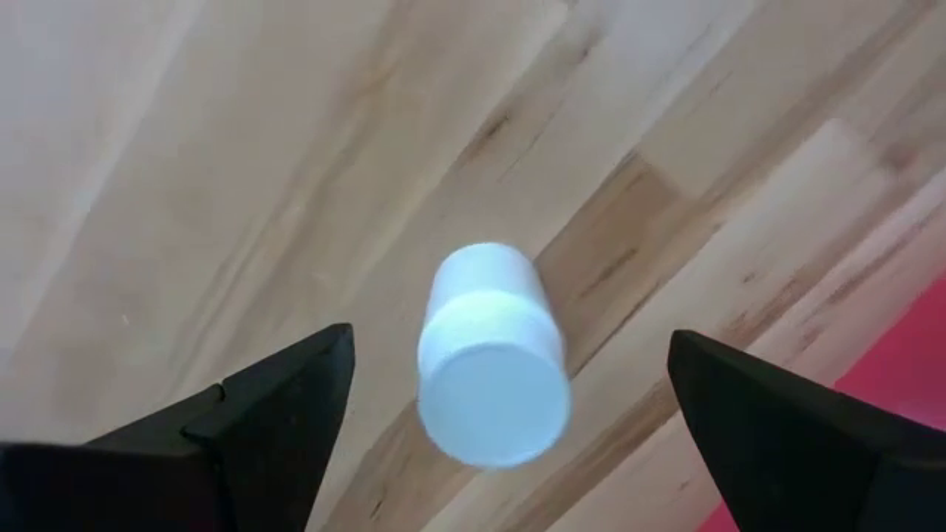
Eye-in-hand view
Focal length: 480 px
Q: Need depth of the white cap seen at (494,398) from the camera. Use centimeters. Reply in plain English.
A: The camera is 10.9 centimeters from the white cap seen at (494,398).
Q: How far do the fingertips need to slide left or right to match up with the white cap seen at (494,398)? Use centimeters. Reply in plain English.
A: About 0.6 centimeters to the left.
